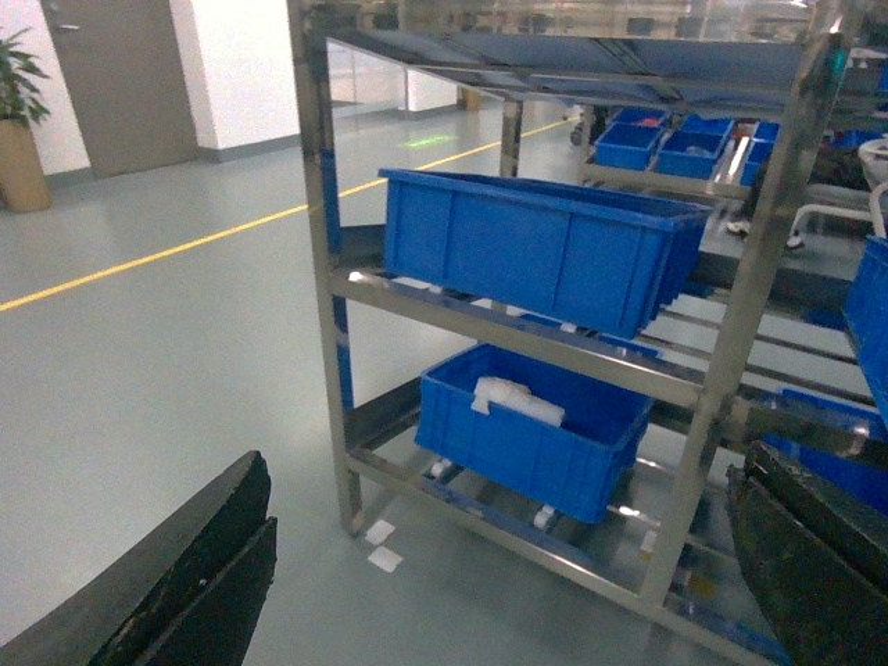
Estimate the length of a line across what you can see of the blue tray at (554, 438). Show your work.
Physical size ≈ 42.8 cm
Endpoints: (422, 395), (631, 464)
Size in pixels = √((631 − 422)² + (464 − 395)²) = 220 px
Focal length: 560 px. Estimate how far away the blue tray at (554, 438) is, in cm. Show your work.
Depth = focal length × physical size ÷ size in pixels = 560 × 42.8 ÷ 220 = 108.9 cm
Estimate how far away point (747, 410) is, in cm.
67.7
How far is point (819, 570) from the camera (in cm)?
8.1
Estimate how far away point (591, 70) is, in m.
0.84
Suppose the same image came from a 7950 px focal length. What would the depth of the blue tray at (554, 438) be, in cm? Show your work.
Depth = focal length × physical size ÷ size in pixels = 7950 × 42.8 ÷ 220 = 1546.6 cm
